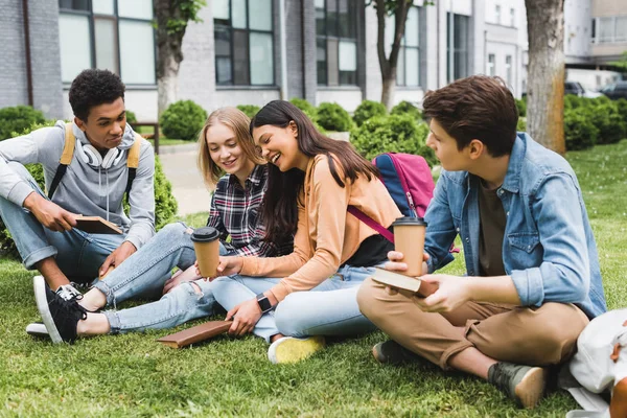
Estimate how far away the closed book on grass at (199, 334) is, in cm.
352.5
